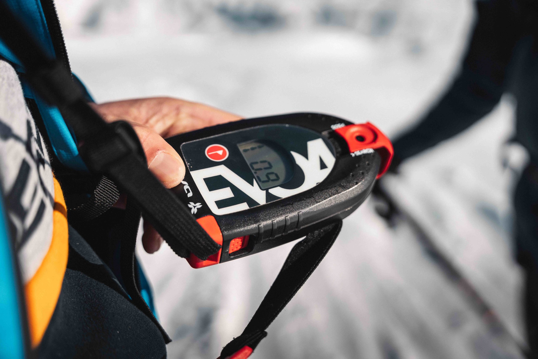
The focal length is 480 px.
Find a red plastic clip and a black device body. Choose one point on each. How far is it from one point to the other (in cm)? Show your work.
Red plastic clip: pixel (367, 142), depth ≈ 25.3 cm
Black device body: pixel (275, 208), depth ≈ 21.7 cm
Gap in the image plane ≈ 5.9 cm
Depth gap = 25.3 − 21.7 = 3.6 cm
Straight-line distance = √(gap in the image plane² + depth gap²) = √(5.9² + 3.6²) = 6.9 cm
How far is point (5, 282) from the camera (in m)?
0.136
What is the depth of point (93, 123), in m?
0.162
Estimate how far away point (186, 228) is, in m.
0.182
